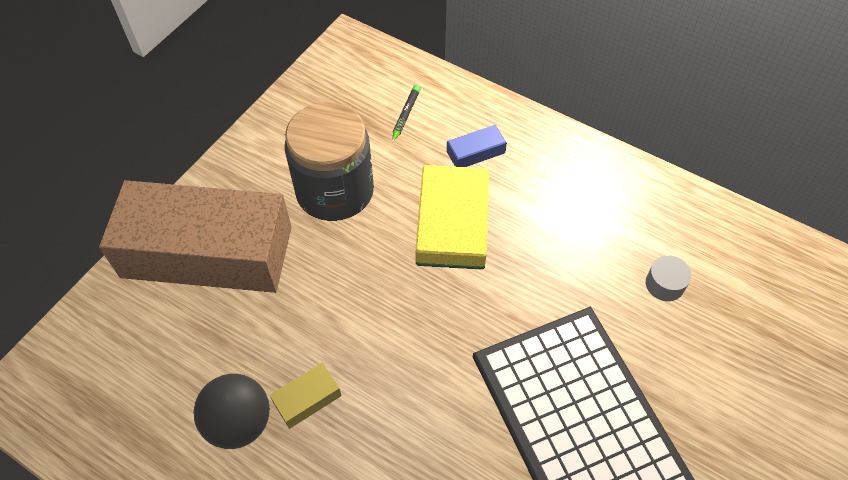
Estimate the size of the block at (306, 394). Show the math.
Physical size ≈ 5.6 cm
Endpoints: (279, 411), (332, 378)
Apparent size = √((332 - 279)² + (411 - 378)²) = 62 px
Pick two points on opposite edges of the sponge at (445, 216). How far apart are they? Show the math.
Physical size ≈ 7.2 cm
Endpoints: (418, 215), (487, 219)
Apparent size = √((487 - 418)² + (219 - 215)²) = 69 px
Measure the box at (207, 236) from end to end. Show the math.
Physical size ≈ 17.7 cm
Endpoints: (106, 227), (287, 244)
Apparent size = √((287 - 106)² + (244 - 227)²) = 182 px
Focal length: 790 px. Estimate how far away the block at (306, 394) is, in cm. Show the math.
Depth = focal length × physical size / apparent size = 790 × 5.6 / 62 = 71.4 cm
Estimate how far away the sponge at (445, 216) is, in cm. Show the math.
Depth = focal length × physical size / apparent size = 790 × 7.2 / 69 = 82.4 cm
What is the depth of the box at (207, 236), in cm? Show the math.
Depth = focal length × physical size / apparent size = 790 × 17.7 / 182 = 76.8 cm
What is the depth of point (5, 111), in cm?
211.3
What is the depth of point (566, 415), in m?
0.72
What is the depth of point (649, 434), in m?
0.71
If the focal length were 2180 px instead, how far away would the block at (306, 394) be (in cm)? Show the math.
Depth = focal length × physical size / apparent size = 2180 × 5.6 / 62 = 196.9 cm
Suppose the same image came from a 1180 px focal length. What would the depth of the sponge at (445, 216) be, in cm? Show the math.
Depth = focal length × physical size / apparent size = 1180 × 7.2 / 69 = 123.1 cm
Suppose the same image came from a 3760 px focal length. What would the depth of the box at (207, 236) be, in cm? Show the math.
Depth = focal length × physical size / apparent size = 3760 × 17.7 / 182 = 365.7 cm
